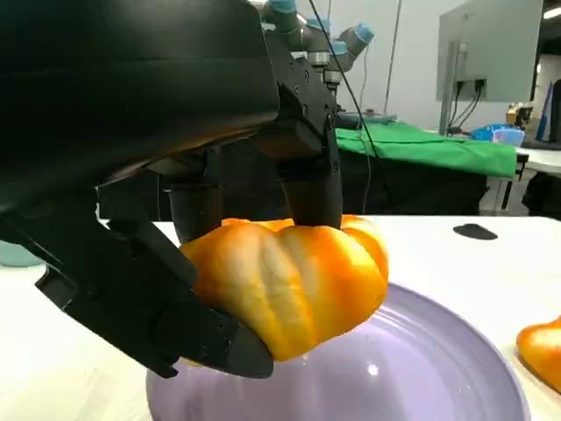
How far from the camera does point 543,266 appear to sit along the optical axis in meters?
0.408

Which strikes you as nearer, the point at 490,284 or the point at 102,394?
the point at 102,394

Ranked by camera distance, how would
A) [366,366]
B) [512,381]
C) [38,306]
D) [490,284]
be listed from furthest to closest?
[490,284]
[38,306]
[366,366]
[512,381]

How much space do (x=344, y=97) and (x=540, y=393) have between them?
72.72 inches

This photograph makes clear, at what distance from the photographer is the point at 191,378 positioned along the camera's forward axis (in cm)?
19.7

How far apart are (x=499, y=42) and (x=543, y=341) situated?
1.164 metres

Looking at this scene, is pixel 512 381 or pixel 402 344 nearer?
pixel 512 381

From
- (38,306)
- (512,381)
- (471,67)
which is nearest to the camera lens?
(512,381)

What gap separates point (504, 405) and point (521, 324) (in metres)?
0.132

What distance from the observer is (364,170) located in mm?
764

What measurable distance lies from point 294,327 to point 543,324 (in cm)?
23.0

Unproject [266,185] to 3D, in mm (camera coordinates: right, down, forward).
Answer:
(-40, -56, 736)

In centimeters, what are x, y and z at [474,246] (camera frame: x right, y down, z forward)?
(25.4, 4.6, 46.1)

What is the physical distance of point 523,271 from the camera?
391 mm

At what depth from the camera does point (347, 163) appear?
75.9 cm

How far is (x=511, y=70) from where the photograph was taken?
1049 mm

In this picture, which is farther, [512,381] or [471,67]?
[471,67]

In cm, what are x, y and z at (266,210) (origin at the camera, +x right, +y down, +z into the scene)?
(-4.1, -0.4, 75.0)

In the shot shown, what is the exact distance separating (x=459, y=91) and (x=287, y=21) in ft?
2.390

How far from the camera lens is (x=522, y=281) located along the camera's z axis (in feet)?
1.201

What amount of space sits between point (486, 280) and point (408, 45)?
1.900 meters

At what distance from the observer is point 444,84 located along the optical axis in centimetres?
130.6

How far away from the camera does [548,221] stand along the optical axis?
59.5 centimetres
